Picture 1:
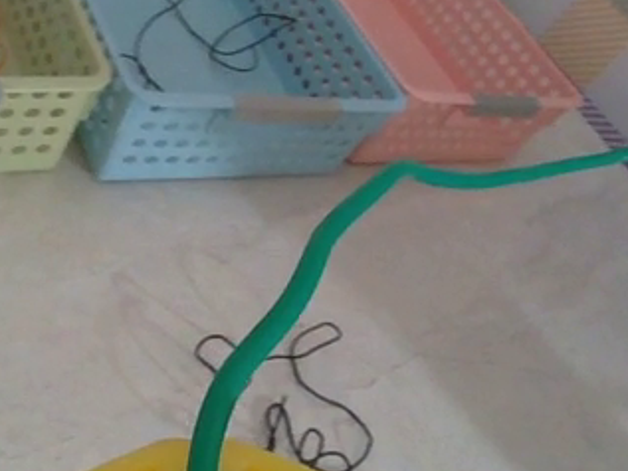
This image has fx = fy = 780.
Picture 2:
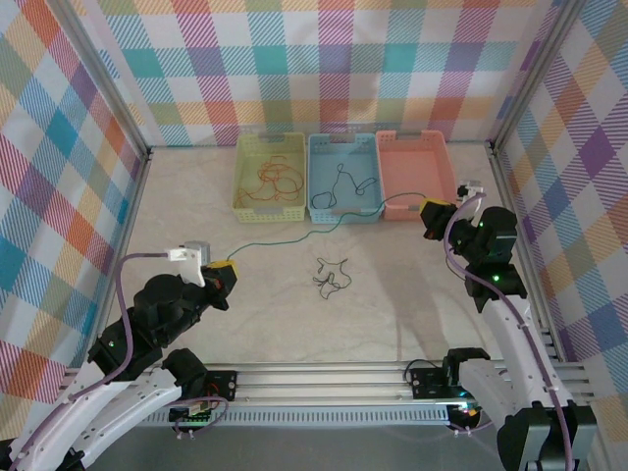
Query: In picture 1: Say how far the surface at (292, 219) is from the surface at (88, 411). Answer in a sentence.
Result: It's about 209 mm.
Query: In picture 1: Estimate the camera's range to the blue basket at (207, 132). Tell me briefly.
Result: Roughly 457 mm from the viewpoint.
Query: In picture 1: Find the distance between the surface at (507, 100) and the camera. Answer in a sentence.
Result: I'd say 600 mm.
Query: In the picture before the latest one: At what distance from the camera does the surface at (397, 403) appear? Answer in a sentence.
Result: Its depth is about 475 mm.
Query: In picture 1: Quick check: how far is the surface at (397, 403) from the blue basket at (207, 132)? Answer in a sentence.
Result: It's about 195 mm.
